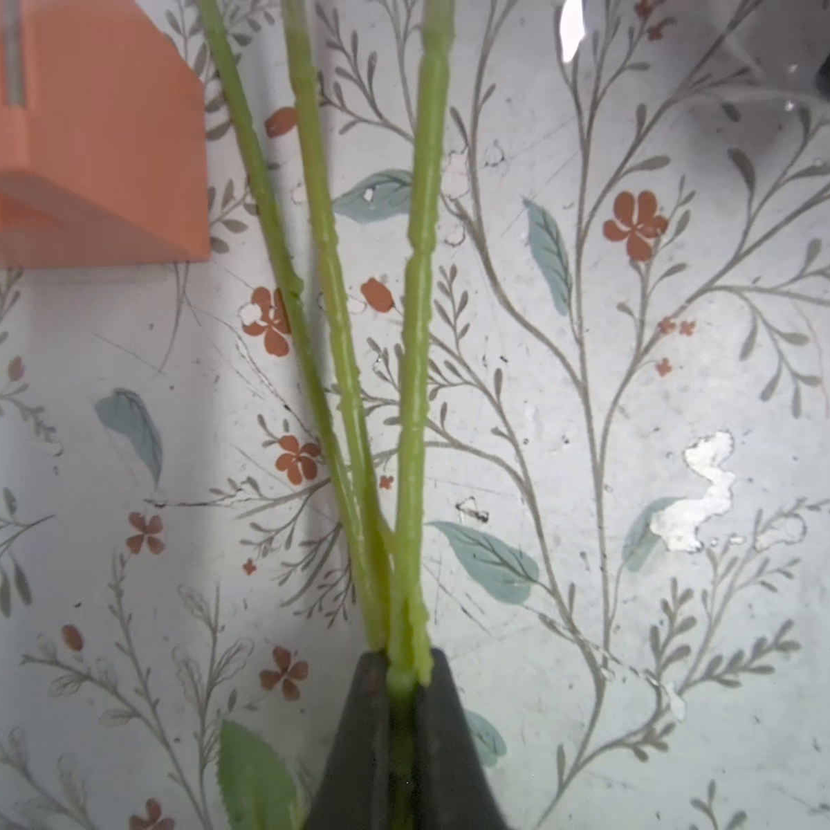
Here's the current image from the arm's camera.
* **the bouquet at x=413, y=360 separation from fingertips:** 6.7 cm
* **planar TCP move to the tape at x=83, y=151:** 6.1 cm left, then 8.9 cm up
* **distance from camera to the tape at x=83, y=151:** 8.6 cm
